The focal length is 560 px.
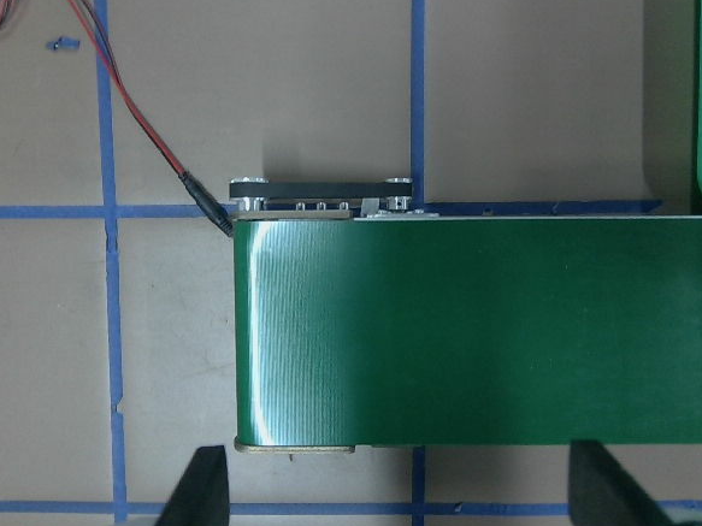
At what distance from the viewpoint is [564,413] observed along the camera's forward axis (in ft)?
1.209

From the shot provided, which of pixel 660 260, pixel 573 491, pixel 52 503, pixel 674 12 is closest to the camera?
pixel 573 491

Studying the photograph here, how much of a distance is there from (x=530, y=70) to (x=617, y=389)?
9.38 inches

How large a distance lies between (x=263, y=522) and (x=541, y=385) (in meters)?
0.251

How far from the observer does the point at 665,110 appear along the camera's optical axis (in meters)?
0.420

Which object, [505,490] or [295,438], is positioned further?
[505,490]

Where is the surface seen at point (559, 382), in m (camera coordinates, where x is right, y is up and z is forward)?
(0.136, -0.078, 0.367)

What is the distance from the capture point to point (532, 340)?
0.365m

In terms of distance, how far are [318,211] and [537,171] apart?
0.181 m

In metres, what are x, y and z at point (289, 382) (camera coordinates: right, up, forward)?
(-0.040, -0.079, 0.369)

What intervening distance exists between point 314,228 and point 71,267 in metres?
0.213

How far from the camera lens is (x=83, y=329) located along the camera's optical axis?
1.454 feet

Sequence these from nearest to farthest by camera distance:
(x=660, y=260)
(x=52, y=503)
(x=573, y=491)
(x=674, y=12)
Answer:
(x=573, y=491), (x=660, y=260), (x=674, y=12), (x=52, y=503)

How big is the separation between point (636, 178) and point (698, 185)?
48 millimetres

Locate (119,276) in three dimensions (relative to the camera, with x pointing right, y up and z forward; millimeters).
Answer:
(-182, -10, 439)

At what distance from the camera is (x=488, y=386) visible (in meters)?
0.368

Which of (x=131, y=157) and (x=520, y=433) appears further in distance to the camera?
(x=131, y=157)

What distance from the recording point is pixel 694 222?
358mm

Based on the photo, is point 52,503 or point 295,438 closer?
point 295,438

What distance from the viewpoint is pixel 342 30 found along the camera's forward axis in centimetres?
42.0

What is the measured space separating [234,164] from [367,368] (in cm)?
18.8

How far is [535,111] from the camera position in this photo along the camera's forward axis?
0.423 m

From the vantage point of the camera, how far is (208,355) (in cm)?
44.3
